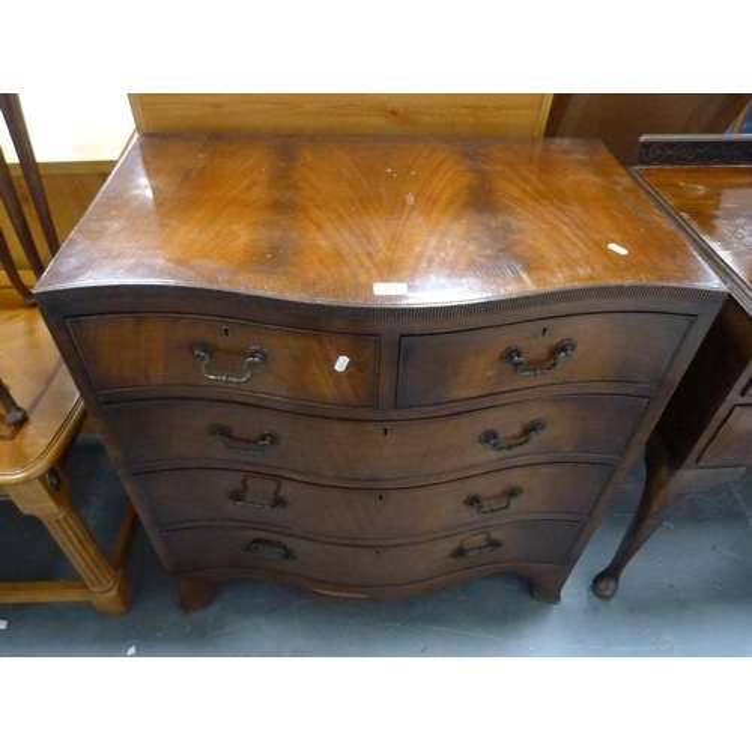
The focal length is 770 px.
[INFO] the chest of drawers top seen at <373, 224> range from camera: 97 centimeters
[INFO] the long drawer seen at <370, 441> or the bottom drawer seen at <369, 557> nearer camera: the long drawer
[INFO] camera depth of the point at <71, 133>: 133 centimeters
